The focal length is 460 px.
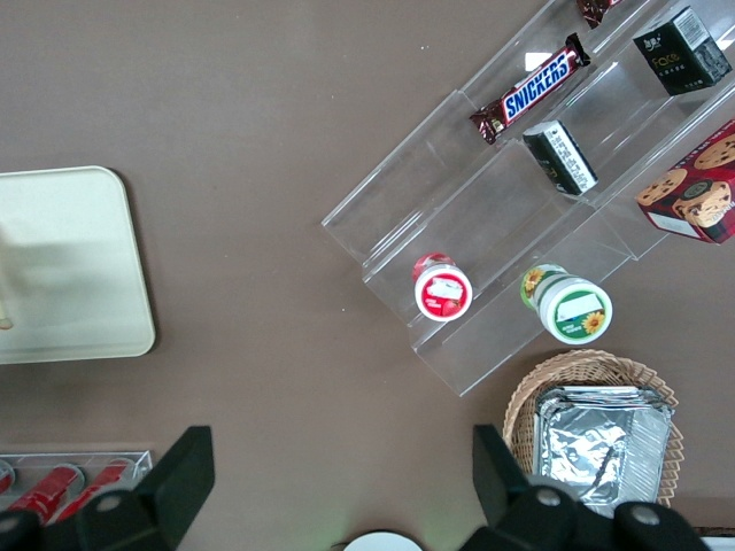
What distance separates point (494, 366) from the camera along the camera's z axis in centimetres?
53.0

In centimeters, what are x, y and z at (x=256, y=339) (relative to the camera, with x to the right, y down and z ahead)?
(-16.5, 9.4, 63.6)

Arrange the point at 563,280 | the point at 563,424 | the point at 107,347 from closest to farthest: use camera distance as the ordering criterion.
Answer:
the point at 563,280
the point at 563,424
the point at 107,347

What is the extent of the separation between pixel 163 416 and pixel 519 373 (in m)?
0.518

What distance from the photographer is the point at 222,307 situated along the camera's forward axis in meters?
0.626

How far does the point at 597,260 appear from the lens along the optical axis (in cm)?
49.7

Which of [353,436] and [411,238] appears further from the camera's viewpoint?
[353,436]

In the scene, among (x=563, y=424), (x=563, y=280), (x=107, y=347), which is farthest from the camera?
(x=107, y=347)

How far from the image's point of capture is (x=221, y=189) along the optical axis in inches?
23.11

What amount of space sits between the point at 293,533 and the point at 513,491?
0.721 meters

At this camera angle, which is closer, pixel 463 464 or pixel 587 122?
pixel 587 122

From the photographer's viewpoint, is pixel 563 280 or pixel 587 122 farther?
pixel 587 122

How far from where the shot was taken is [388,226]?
587 millimetres

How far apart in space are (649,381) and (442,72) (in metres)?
0.465

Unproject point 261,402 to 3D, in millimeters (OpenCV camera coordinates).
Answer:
(-164, 188, 659)

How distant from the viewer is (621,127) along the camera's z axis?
0.546 metres

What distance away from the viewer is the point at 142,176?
1.922 ft

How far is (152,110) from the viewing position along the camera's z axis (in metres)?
0.566

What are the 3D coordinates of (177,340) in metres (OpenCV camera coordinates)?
(-0.276, 0.096, 0.639)

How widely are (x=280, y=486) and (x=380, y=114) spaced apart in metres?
0.555

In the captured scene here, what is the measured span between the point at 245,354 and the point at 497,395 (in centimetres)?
36.3

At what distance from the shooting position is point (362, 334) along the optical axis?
24.73 inches

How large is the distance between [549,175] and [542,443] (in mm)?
348
